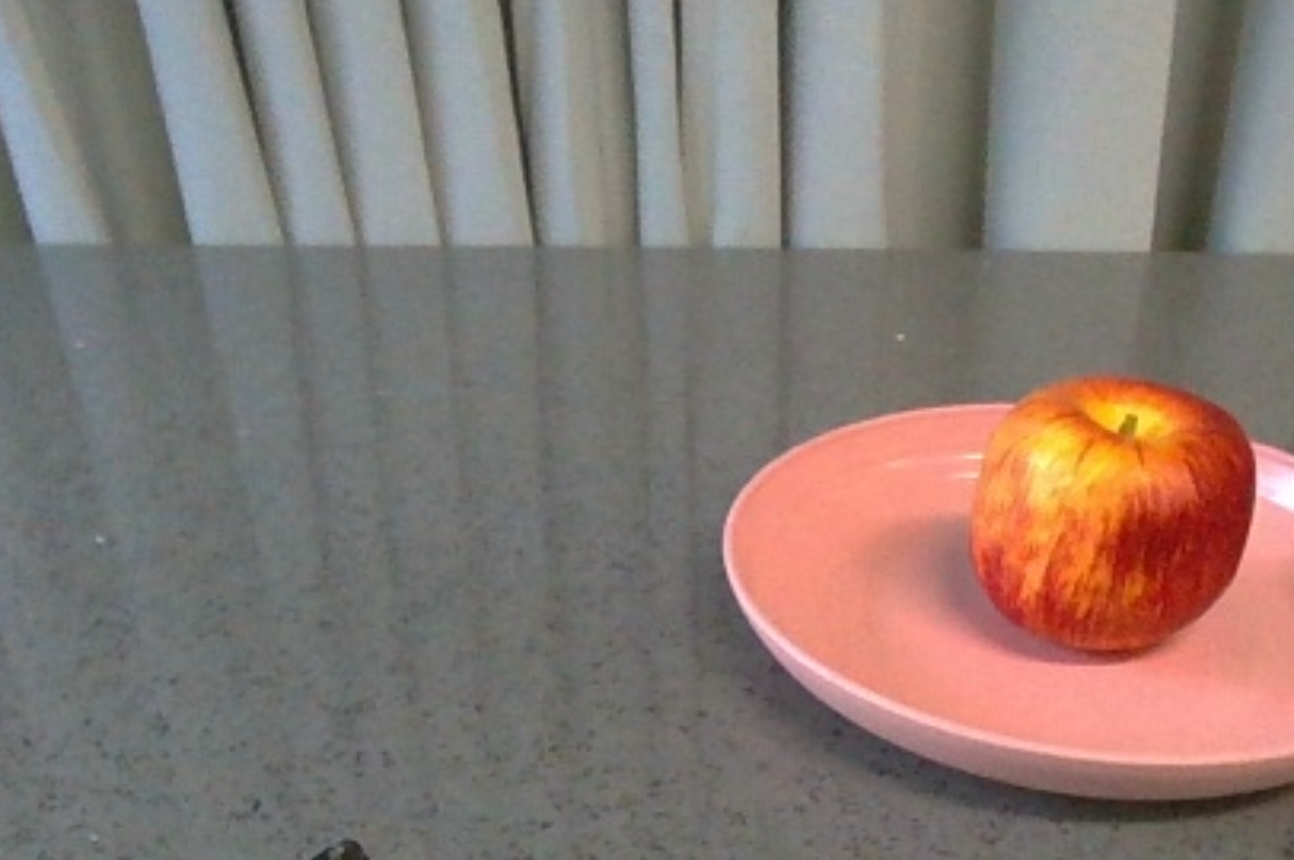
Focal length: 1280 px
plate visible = Yes.
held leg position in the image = No held leg in this image.
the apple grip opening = 67 millimetres.
